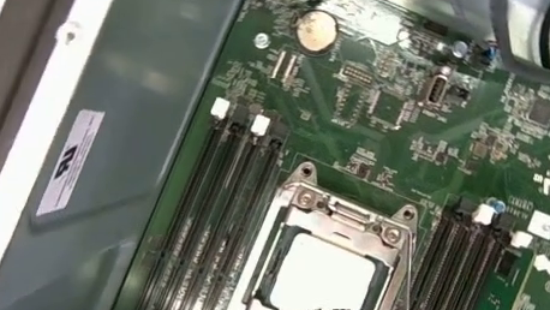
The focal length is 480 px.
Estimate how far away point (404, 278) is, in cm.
23.7
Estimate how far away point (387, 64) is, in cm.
24.2
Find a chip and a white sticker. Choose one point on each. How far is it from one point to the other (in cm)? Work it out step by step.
Chip: pixel (542, 112), depth ≈ 24.3 cm
White sticker: pixel (69, 165), depth ≈ 12.8 cm
Difference in the image plane ≈ 18.8 cm
Depth difference = 24.3 − 12.8 = 11.5 cm
Total distance = √(difference in the image plane² + depth difference²) = √(18.8² + 11.5²) = 22.0 cm
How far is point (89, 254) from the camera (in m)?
0.18
